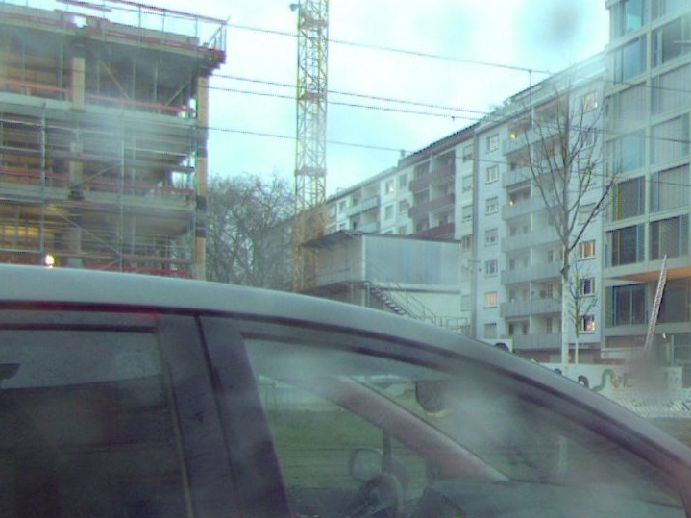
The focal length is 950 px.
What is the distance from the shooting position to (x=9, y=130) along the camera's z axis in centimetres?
4826

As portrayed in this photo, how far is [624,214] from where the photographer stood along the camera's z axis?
63.5m

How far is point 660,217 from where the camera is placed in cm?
6010

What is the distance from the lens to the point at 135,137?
47.7 m

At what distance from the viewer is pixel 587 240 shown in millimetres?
75164

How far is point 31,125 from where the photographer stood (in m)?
46.1

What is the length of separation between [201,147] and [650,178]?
30416mm

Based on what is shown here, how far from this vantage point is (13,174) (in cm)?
4927

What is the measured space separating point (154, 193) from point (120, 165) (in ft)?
19.7

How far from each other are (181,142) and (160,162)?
4.62m

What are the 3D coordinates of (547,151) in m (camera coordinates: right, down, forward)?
(2.50, -1.27, 11.58)

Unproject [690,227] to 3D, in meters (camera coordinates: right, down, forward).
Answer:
(21.51, -2.02, 57.07)

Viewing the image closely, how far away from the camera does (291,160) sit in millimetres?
68934

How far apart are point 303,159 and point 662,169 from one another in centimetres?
2510

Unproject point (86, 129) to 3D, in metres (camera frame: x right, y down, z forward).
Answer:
(-11.61, -5.59, 46.93)

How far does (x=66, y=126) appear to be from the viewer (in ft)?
154
